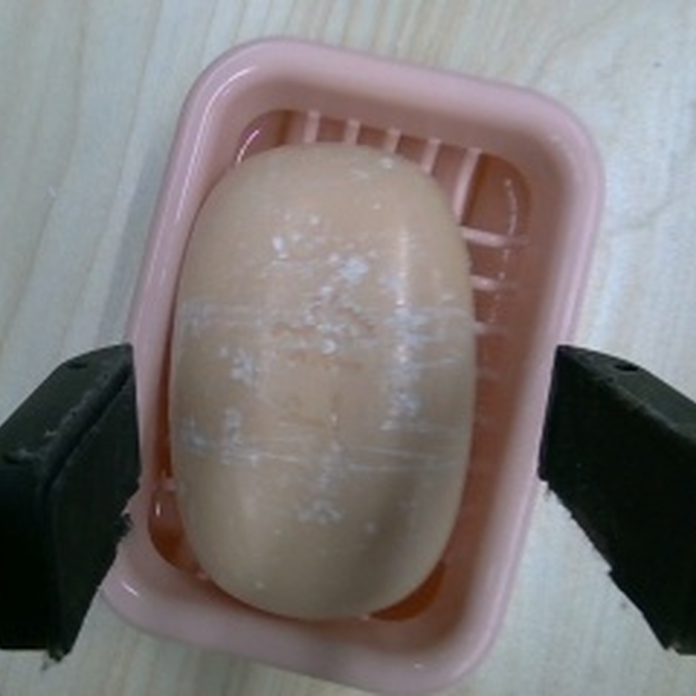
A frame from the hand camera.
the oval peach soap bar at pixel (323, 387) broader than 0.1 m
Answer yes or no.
no
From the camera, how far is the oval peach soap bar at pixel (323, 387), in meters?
0.111 m
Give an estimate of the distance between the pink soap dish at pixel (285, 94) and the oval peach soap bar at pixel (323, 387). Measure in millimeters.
63 mm
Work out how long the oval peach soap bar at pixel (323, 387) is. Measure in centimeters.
8.9 cm
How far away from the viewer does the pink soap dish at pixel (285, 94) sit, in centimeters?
13.0 cm
